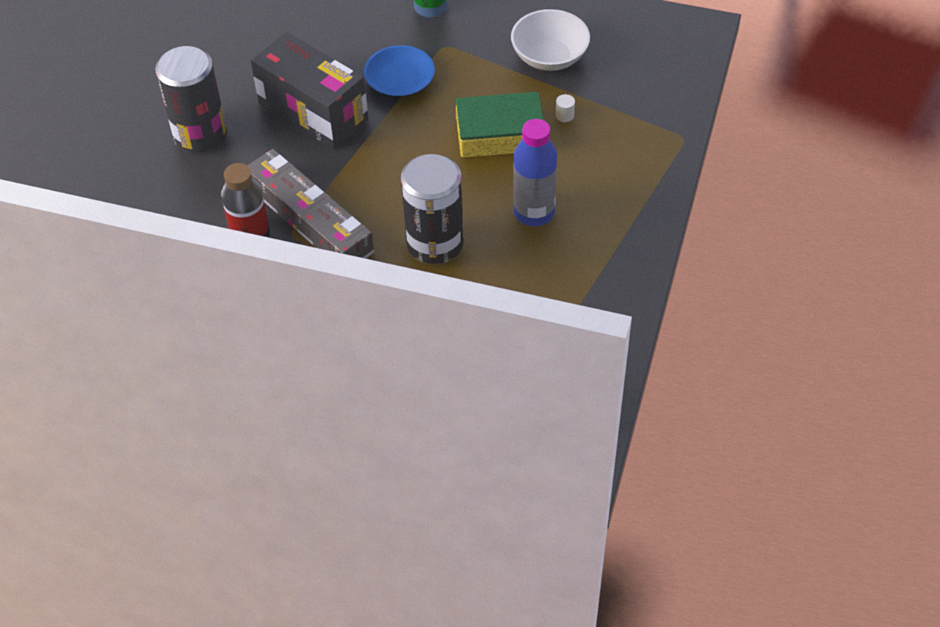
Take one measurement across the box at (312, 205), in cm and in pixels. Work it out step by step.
True size ≈ 5.4 cm
Edges: (294, 227), (324, 192)
Size in the image = √((324 - 294)² + (227 - 192)²) = 46 px
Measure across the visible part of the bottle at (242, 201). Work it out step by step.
True size ≈ 4.4 cm
Edges: (224, 206), (263, 197)
Size in the image = √((263 - 224)² + (206 - 197)²) = 40 px
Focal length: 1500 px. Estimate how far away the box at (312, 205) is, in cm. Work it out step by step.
Distance from the camera = focal length × true size / size in the image = 1500 × 5.4 / 46 = 176.1 cm
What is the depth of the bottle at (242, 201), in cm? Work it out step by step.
Distance from the camera = focal length × true size / size in the image = 1500 × 4.4 / 40 = 165.0 cm
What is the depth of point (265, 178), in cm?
174.6
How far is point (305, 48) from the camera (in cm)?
181.9
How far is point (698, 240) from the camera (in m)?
2.764
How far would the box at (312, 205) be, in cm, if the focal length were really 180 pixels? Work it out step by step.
Distance from the camera = focal length × true size / size in the image = 180 × 5.4 / 46 = 21.1 cm
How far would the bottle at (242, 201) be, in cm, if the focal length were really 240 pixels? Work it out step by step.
Distance from the camera = focal length × true size / size in the image = 240 × 4.4 / 40 = 26.4 cm
